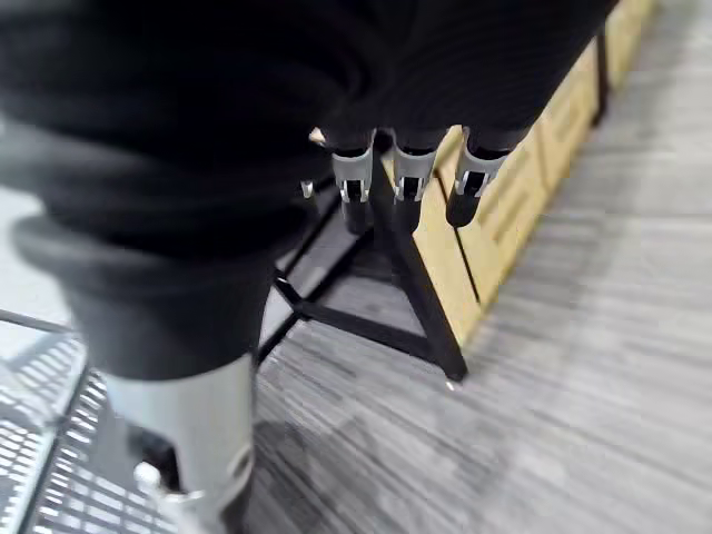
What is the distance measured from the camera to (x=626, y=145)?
3.323 feet

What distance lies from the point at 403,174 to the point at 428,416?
2.193ft

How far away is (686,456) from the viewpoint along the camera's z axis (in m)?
0.493

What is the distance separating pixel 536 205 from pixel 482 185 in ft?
3.120

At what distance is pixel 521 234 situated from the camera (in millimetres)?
916

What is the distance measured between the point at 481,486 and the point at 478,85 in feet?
2.249

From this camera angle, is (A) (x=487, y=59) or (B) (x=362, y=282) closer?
(A) (x=487, y=59)

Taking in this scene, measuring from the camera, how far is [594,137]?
3.628ft

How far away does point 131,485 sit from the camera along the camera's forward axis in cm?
47.2

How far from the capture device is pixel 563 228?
2.971ft

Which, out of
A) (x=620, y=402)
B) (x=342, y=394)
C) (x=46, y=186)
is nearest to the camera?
(x=46, y=186)

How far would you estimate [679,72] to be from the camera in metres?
1.139

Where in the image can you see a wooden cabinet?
[524,178]

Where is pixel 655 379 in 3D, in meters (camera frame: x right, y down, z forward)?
(0.537, 0.176, 0.583)

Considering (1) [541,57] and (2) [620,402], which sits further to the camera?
(2) [620,402]

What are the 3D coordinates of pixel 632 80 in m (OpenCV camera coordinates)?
(1.047, -0.735, 1.224)

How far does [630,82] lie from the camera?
122.5 centimetres

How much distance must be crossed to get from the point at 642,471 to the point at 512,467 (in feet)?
0.611
